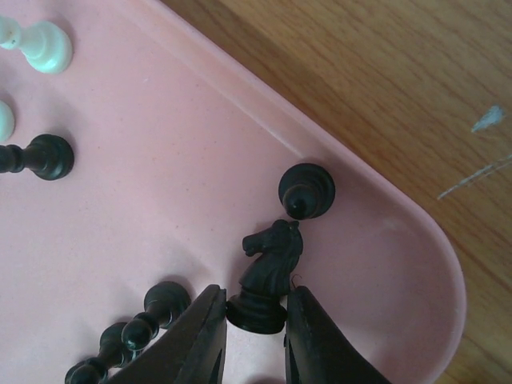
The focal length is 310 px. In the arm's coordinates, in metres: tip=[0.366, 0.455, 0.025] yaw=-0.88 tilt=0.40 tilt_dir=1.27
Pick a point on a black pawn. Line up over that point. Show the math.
Black pawn: at (49, 156)
Spot straight below the gripper: (259, 302)
Offset right in the image ~ -0.070 m
Offset up in the image ~ 0.044 m
Image right, in the arm's axes = (cos(yaw), sin(yaw)) = (cos(-0.88), sin(-0.88)) = (0.637, -0.771)
Image up, in the arm's axes = (-sin(yaw), cos(yaw)) = (0.771, 0.637)
Move = offset right * image right + offset up * image up = -0.070 * (0.637, -0.771) + 0.044 * (0.771, 0.637) = (-0.011, 0.082) m
Goal = tip + move = (0.366, 0.455) + (-0.011, 0.082) = (0.355, 0.537) m
Length of the move = sqrt((-0.011)**2 + 0.082**2) = 0.083 m
Lined up before moving (within 0.02 m)? 0.083 >= 0.02, so no
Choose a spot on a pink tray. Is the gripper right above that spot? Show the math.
Pink tray: at (186, 143)
Spot straight below the gripper: (259, 302)
Offset right in the image ~ -0.024 m
Offset up in the image ~ 0.047 m
Image right, in the arm's axes = (cos(yaw), sin(yaw)) = (cos(-0.88), sin(-0.88)) = (0.637, -0.771)
Image up, in the arm's axes = (-sin(yaw), cos(yaw)) = (0.771, 0.637)
Move = offset right * image right + offset up * image up = -0.024 * (0.637, -0.771) + 0.047 * (0.771, 0.637) = (0.021, 0.048) m
Goal = tip + move = (0.366, 0.455) + (0.021, 0.048) = (0.387, 0.503) m
Length of the move = sqrt(0.021**2 + 0.048**2) = 0.052 m
Lined up (within 0.02 m)? 0.052 >= 0.02, so no
